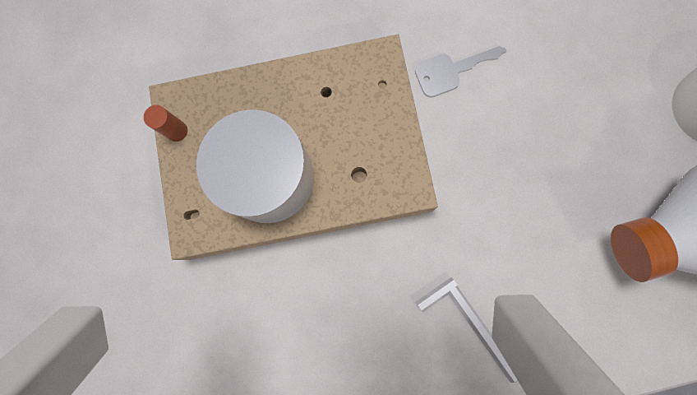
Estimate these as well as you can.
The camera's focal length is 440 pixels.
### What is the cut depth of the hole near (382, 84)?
about 0.4 centimetres

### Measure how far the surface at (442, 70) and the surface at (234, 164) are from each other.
about 14.2 centimetres

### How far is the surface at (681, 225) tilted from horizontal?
about 42°

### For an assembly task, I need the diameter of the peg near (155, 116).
about 1.3 centimetres

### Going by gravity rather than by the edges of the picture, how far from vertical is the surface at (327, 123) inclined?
about 90°

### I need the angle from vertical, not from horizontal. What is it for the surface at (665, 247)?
about 90°

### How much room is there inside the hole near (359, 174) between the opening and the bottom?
about 1.3 centimetres

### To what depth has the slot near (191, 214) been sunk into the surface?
about 1.0 centimetres

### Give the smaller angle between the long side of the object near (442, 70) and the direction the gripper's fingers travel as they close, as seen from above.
about 19°

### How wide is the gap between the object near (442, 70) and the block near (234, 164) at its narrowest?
about 0.8 centimetres

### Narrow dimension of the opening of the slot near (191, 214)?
about 0.5 centimetres

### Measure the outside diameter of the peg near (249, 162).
about 5.1 centimetres

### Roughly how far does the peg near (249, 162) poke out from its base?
about 3.9 centimetres

